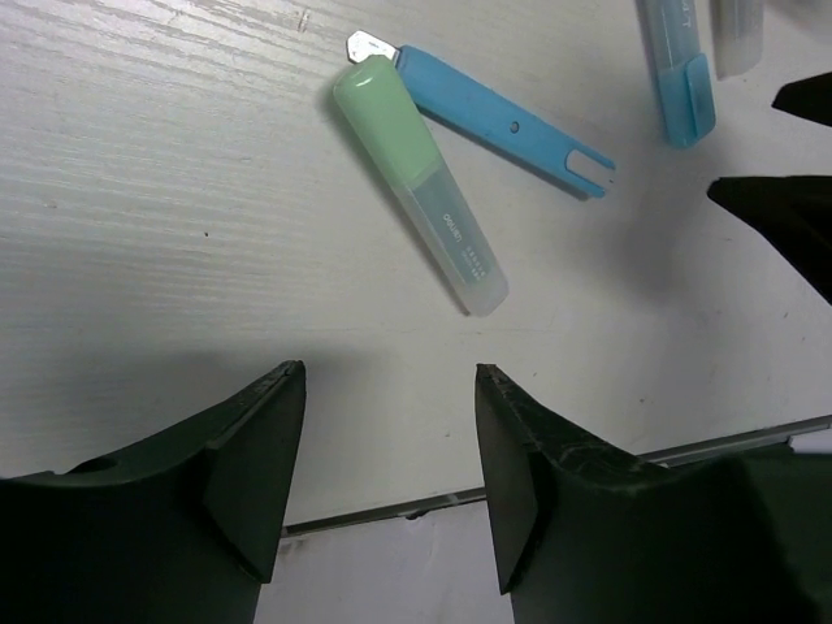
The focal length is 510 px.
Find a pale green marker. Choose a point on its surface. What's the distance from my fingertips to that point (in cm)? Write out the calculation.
Where the fingertips would meet: at (387, 374), depth ≈ 14.9 cm
Pale green marker: at (371, 94), depth ≈ 17.3 cm
Forward = object depth − fingertip depth = 17.3 − 14.9 = 2.4 cm
Right of the fingertips ≈ -0.7 cm
Down from the fingertips ≈ -9.3 cm
Distance = √(forward² + right² + down²) = √(2.4² + (-0.7)² + (-9.3)²) = 9.6 cm
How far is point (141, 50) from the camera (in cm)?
15.0
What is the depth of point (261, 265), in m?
0.187
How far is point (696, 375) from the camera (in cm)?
36.6
